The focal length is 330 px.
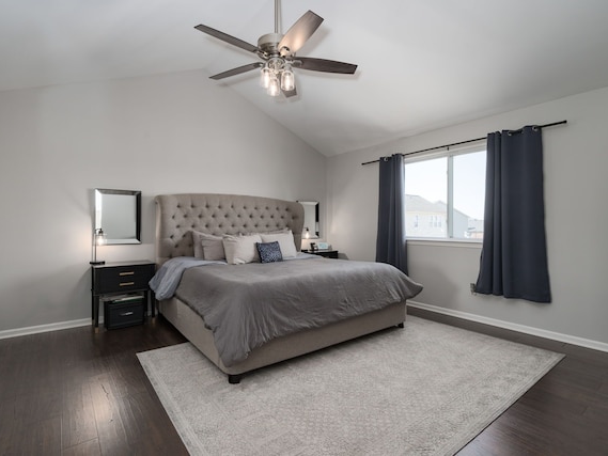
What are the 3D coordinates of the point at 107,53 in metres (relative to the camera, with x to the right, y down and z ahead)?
(-1.97, -1.75, 3.30)

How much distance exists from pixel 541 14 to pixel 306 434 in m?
3.43

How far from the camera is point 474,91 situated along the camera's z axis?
3.52 meters

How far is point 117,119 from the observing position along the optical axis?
3973 millimetres

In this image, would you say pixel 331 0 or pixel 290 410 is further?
pixel 331 0

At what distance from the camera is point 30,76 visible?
10.6 ft

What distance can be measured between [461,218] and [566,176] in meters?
1.21

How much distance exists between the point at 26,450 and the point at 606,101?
5.01 m

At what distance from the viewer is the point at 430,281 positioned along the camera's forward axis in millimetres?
4470

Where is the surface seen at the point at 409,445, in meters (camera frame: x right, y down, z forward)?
(0.56, 1.15, 1.73)

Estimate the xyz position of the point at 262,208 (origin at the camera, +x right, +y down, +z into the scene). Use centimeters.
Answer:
(-65, -30, 509)

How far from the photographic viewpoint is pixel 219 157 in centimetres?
481

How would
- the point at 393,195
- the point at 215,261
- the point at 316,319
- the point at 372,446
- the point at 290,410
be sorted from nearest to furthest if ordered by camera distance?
1. the point at 372,446
2. the point at 290,410
3. the point at 316,319
4. the point at 215,261
5. the point at 393,195

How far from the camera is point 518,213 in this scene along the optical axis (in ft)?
11.6

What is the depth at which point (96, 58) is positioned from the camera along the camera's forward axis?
130 inches

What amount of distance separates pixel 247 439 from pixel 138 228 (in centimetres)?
316

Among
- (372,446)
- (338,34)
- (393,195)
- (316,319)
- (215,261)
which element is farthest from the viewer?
(393,195)

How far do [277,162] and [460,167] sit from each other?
275 centimetres

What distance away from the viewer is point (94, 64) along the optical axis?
11.2 ft

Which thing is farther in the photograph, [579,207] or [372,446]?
[579,207]

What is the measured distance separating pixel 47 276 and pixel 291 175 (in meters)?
3.57

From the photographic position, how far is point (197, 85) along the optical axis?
15.0ft

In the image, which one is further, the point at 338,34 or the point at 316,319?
the point at 338,34
